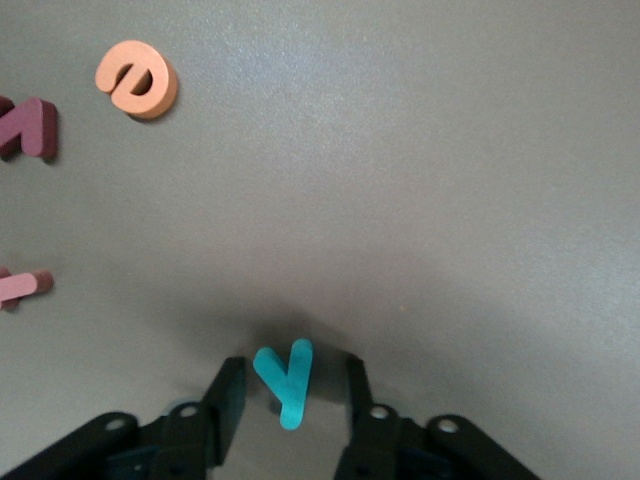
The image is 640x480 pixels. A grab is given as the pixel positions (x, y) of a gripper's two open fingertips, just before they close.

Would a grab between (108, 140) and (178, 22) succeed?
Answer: Yes

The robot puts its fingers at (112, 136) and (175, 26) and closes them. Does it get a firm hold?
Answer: Yes

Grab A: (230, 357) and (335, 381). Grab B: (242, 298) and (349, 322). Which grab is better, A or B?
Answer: A

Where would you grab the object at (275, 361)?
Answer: [[228, 373], [338, 377]]

